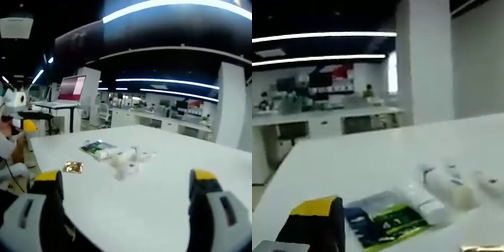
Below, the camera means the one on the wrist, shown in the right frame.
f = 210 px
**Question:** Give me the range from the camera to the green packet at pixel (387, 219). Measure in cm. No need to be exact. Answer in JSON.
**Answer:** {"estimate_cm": 35}

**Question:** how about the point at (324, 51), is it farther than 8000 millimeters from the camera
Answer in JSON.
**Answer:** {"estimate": false}

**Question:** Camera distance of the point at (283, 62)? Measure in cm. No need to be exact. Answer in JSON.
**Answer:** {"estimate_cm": 552}

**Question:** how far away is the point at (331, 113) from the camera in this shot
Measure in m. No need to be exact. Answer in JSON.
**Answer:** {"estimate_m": 2.72}

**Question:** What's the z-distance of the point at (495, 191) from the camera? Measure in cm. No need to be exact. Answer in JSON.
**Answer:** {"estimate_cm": 34}

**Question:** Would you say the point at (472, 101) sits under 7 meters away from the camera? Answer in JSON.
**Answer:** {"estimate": true}

